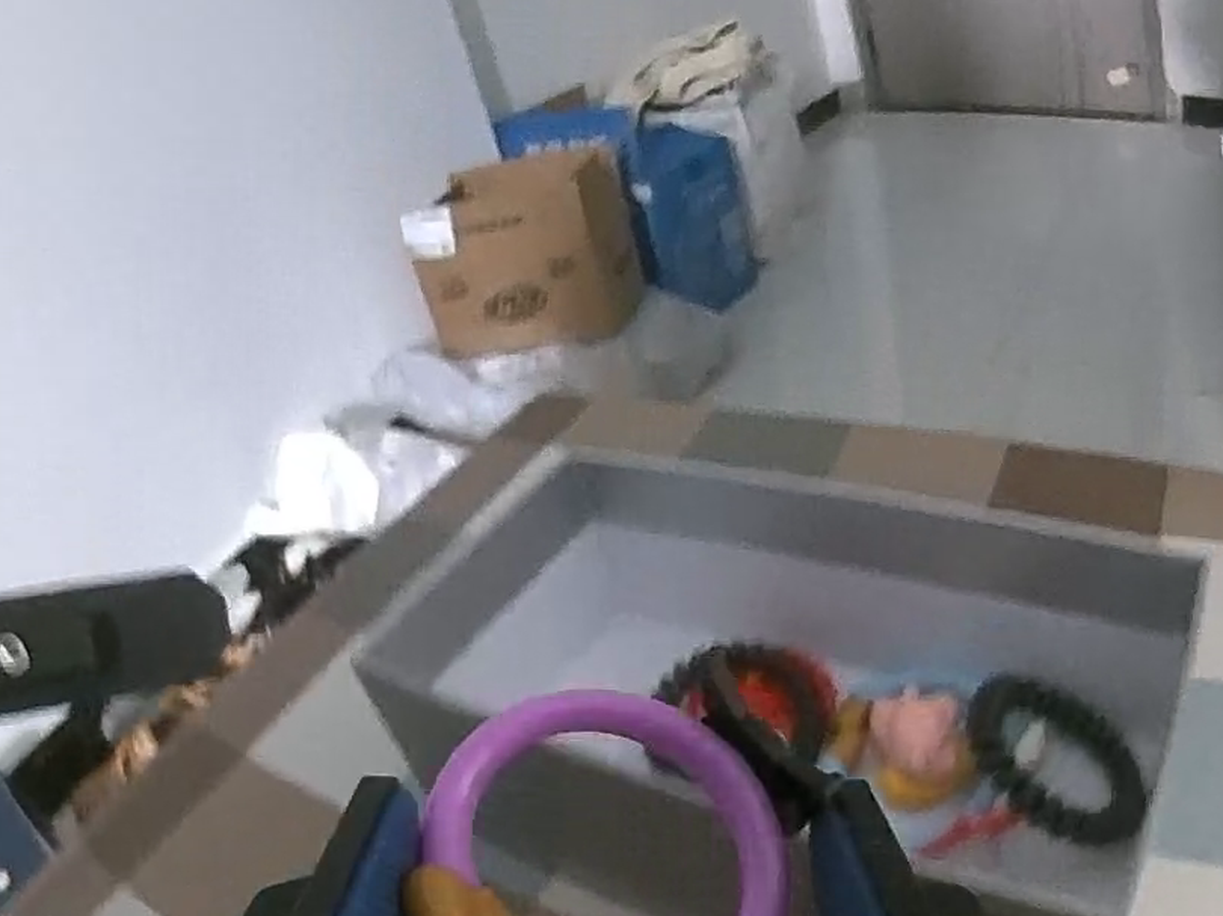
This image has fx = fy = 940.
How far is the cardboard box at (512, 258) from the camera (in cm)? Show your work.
Real size ≈ 28.7 cm
Endpoints: (419, 280), (631, 231)
Size in the image = sqrt((631 - 419)^2 + (280 - 231)^2) = 218 px
Distance = focal length * real size / size in the image = 940 * 28.7 / 218 = 123.8 cm
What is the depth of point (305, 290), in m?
1.129
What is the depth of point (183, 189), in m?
0.957
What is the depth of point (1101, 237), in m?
1.420
